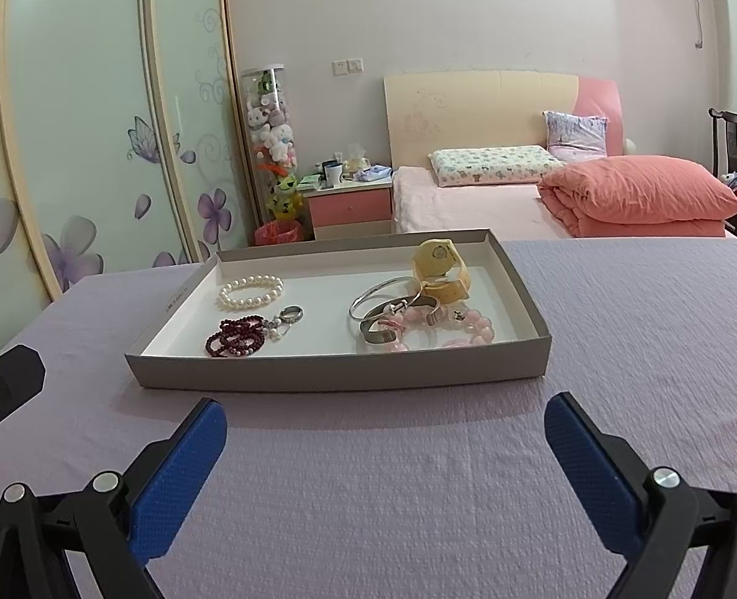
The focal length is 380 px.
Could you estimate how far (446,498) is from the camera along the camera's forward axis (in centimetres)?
18.2

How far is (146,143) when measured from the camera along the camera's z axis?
124.2cm

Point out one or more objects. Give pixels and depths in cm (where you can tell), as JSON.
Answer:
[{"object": "pink bead bracelet", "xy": [470, 325]}, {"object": "silver bangle", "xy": [380, 297]}, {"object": "shallow grey tray", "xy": [338, 373], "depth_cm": 25.3}, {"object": "yellow watch", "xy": [440, 271]}]

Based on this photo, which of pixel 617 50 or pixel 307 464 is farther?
pixel 617 50

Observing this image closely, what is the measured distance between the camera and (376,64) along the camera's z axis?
1.913 m

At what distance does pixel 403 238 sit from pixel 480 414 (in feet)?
0.790

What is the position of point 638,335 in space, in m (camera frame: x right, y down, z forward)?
(0.227, 0.033, 0.265)

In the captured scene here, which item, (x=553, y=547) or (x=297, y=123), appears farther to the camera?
(x=297, y=123)

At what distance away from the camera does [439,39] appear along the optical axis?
1813 mm

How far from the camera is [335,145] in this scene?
216.3 cm

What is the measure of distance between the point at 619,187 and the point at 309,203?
59.77 inches

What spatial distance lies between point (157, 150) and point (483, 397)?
5.199 feet

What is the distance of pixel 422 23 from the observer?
5.807 feet

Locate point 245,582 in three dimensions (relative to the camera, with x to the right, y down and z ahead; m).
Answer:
(-0.063, 0.142, 0.146)

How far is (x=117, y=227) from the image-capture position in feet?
3.618

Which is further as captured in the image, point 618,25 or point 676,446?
point 618,25

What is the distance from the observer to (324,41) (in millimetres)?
1854

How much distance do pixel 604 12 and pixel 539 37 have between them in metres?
0.562
